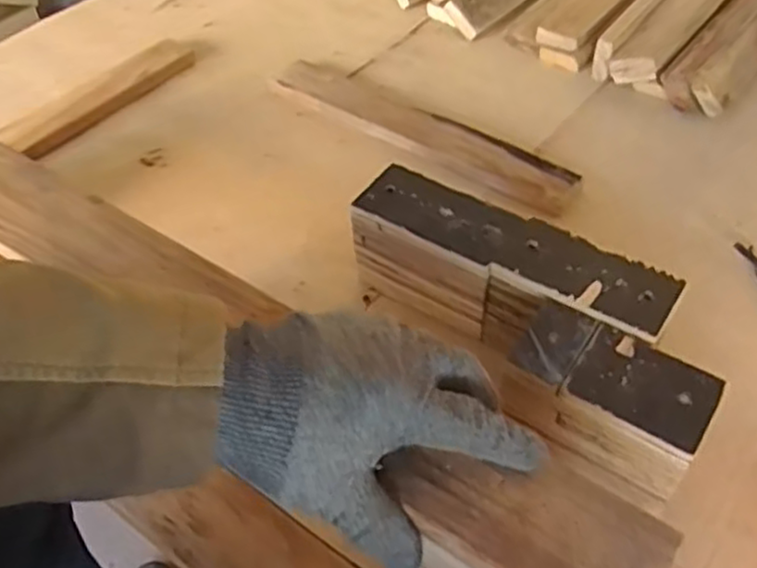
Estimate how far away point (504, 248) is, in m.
0.51
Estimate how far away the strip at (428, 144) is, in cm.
72.7
